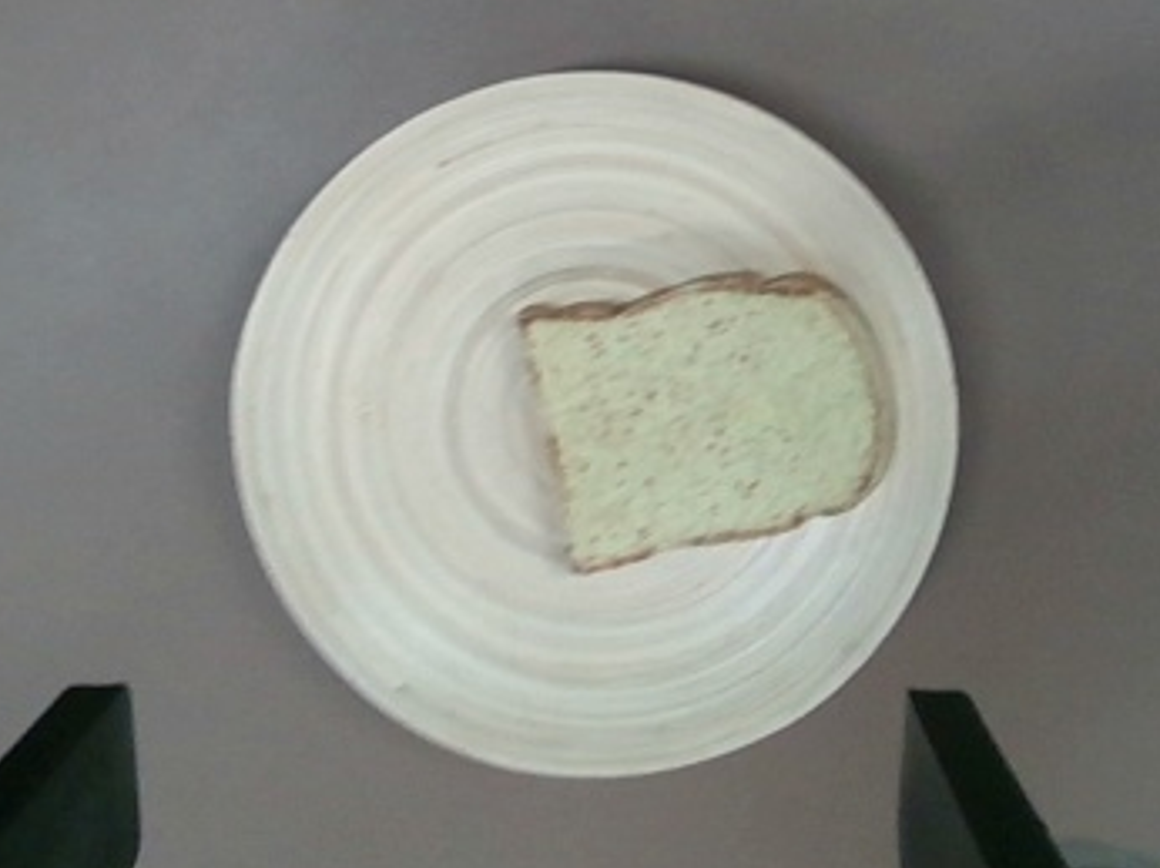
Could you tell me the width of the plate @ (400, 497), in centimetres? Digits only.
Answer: 29.9
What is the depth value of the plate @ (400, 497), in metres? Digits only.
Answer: 0.563
